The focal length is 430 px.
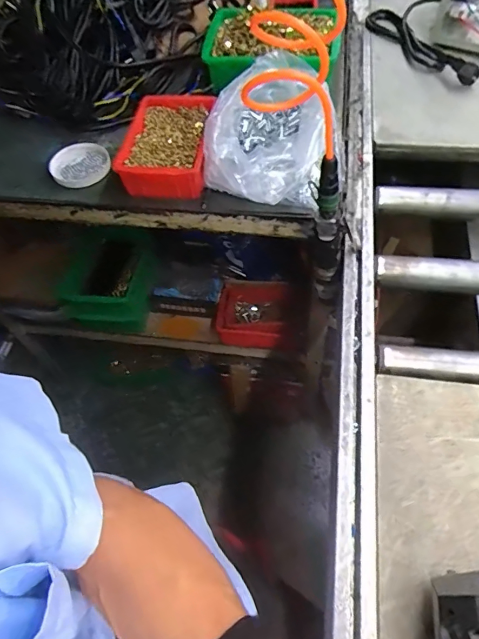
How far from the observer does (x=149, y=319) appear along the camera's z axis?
1059 mm

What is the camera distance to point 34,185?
28.30 inches

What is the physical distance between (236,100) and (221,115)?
5.1cm

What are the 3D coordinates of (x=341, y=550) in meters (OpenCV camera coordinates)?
(0.100, 0.226, 0.423)

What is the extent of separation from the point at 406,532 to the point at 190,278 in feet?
2.445

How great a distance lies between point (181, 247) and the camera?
1048 millimetres

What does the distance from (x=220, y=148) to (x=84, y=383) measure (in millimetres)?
862

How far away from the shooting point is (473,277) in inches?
23.98

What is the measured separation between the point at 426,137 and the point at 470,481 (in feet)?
1.956

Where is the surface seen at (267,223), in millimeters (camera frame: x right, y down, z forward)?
(44, -148, 666)

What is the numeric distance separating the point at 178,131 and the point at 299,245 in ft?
1.305

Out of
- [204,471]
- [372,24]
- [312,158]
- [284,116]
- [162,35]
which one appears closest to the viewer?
[312,158]

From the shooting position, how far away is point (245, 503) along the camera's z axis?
1171 mm

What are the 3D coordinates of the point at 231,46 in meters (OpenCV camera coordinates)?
(-0.014, -0.499, 0.789)

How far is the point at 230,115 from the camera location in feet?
2.345

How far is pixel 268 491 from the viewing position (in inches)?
46.29

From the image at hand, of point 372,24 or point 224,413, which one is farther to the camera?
point 224,413

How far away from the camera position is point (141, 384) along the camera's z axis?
52.35 inches

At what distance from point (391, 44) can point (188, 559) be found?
1.048 meters

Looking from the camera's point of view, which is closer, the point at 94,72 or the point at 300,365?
the point at 94,72

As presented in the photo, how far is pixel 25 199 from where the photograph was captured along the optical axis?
26.88 inches

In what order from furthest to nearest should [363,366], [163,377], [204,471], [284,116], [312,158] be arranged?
[163,377]
[204,471]
[284,116]
[312,158]
[363,366]

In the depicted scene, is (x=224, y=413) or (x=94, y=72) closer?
(x=94, y=72)
